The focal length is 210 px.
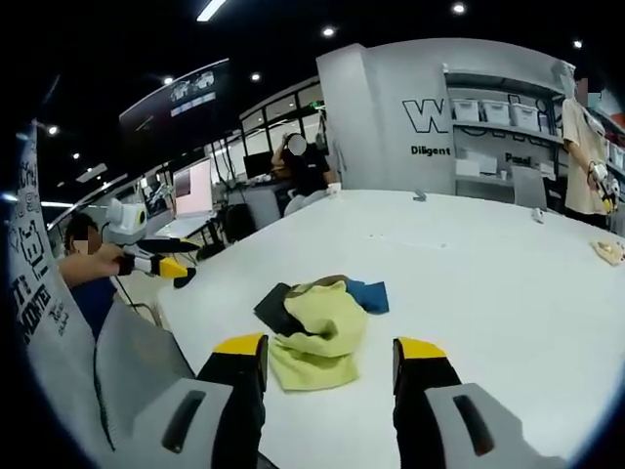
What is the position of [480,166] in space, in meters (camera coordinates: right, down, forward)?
(1.676, -0.840, 1.616)

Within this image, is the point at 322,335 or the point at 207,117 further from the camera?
the point at 207,117

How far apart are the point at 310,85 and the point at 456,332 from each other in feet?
14.228

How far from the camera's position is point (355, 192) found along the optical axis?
120.9 cm

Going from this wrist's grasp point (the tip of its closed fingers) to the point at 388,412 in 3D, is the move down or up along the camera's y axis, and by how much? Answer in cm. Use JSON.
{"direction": "down", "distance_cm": 15.9}

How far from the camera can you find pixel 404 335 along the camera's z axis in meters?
0.302

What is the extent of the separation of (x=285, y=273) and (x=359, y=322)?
29.8 cm

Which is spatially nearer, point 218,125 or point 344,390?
point 344,390

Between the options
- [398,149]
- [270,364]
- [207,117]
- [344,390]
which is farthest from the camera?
[398,149]

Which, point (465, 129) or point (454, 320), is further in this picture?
point (465, 129)

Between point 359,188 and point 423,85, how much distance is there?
1.756m

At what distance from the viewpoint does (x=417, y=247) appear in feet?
1.777

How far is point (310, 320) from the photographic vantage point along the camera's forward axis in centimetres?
28.0

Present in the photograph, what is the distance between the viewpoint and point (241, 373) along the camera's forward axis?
66 mm

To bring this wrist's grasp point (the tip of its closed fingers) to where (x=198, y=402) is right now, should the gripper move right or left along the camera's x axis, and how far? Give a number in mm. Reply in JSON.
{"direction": "left", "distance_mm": 54}

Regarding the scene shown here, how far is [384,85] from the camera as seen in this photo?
209.2cm

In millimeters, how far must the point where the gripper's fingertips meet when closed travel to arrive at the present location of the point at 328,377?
187

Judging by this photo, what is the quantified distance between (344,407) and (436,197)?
0.999 metres

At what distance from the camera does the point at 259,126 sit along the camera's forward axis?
4.186 m

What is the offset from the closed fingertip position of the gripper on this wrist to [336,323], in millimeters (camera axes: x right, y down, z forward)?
(6, 50, 135)

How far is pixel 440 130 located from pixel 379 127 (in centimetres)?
82.0

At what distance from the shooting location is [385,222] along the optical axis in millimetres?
738

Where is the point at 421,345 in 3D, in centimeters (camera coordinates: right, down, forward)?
(5.0, 5.2, 8.9)

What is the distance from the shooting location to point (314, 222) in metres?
0.855

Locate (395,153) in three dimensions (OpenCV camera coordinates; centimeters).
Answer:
(98.3, -124.4, 250.0)

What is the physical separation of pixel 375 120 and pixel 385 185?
0.896 meters

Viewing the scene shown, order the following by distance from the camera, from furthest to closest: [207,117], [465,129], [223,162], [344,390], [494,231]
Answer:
[223,162]
[465,129]
[207,117]
[494,231]
[344,390]
